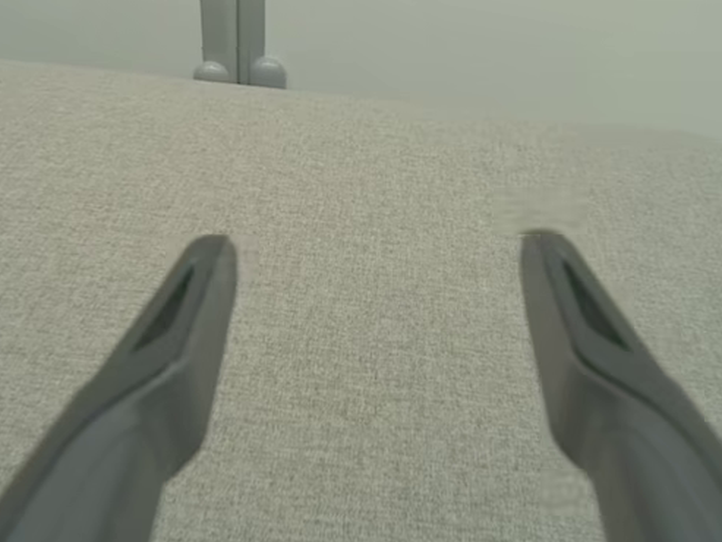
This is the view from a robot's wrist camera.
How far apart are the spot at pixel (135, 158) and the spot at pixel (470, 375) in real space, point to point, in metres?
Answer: 0.196 m
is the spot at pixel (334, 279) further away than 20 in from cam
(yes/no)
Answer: no
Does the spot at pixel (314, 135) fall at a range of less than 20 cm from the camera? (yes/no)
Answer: no
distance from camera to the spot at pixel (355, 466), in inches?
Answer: 9.2 in
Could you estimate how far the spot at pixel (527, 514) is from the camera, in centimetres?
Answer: 22.8 cm
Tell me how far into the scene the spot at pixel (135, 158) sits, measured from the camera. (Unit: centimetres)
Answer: 35.2 cm
